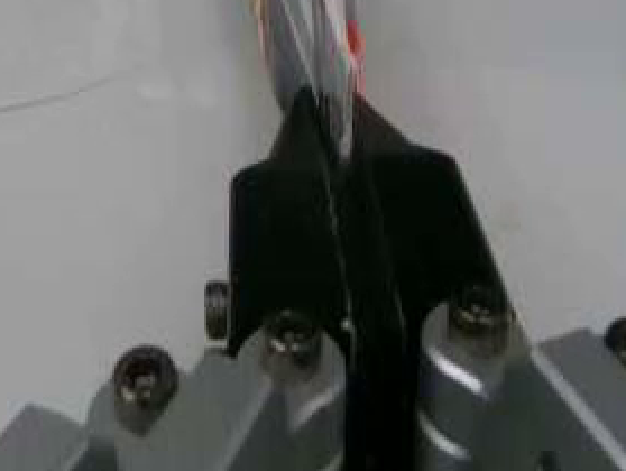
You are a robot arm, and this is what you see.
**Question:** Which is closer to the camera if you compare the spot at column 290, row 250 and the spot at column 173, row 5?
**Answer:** spot at column 290, row 250

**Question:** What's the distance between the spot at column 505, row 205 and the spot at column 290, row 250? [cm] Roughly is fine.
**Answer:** 6

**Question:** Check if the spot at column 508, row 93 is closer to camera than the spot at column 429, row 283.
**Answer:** no

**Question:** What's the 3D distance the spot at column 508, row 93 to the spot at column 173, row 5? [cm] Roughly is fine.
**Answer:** 9

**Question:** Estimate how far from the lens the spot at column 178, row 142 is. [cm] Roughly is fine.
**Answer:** 16

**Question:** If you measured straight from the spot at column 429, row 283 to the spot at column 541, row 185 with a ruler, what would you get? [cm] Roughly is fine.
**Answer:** 5

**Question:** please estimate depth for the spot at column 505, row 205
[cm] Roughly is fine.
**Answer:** 14

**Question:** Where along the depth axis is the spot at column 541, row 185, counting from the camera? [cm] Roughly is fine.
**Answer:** 15

